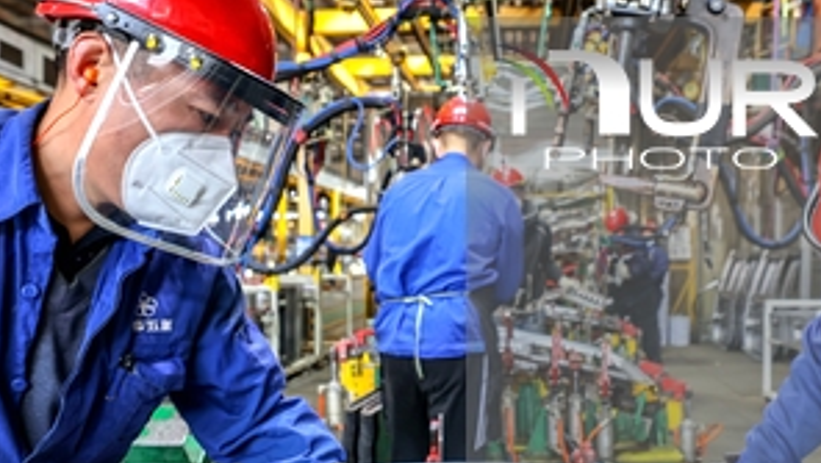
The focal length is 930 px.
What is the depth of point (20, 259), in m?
0.990
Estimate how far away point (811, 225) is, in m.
1.168
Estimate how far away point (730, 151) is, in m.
1.197
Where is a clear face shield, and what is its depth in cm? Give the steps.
Location: (181, 145)
Endpoints: (128, 15), (228, 261)
Span in pixels = √((228 - 128)² + (261 - 15)²) = 266 px
Real span ≈ 28.0 cm
Distance from the camera = focal length · real span / span in pixels = 930 · 28.0 / 266 = 97.9 cm
